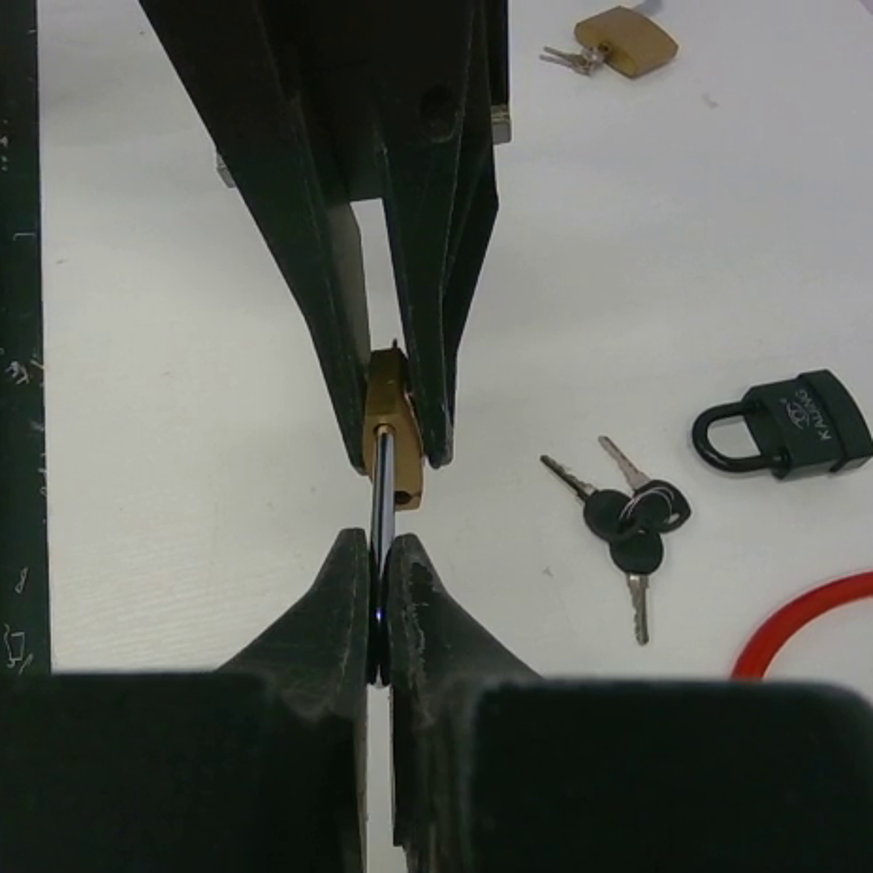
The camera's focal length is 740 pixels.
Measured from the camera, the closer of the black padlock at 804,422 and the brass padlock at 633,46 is the black padlock.
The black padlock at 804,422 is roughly 54 mm across.
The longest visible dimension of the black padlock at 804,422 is 86 mm.
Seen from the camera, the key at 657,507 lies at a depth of 377 mm.
